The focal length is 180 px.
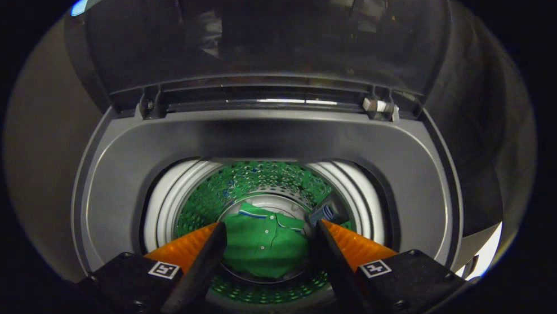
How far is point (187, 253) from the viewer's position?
0.091m

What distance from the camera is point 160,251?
0.286 ft

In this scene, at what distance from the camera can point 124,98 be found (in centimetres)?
16.1

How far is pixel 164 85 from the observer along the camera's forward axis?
0.160 meters

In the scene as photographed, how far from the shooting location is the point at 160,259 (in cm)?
7.8

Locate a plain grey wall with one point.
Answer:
(43,169)

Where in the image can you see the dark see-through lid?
(268,22)

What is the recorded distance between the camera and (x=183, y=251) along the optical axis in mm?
93

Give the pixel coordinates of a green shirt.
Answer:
[262, 245]

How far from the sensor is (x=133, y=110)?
177 millimetres

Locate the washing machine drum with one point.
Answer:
(251,183)

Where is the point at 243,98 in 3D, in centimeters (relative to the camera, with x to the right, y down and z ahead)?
(-3.7, -7.1, 18.5)

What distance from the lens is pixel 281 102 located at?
0.605ft
